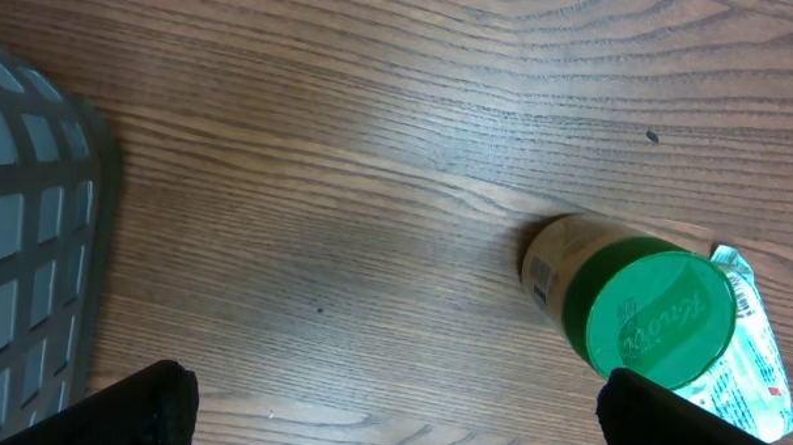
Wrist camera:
<question>Which way should the green-lid jar be pushed to move it toward the middle of the photo, right or left?
A. right
B. left</question>
<answer>B. left</answer>
<question>Which side of the image centre has room free of the green-lid jar, right or left?
A. right
B. left</question>
<answer>B. left</answer>
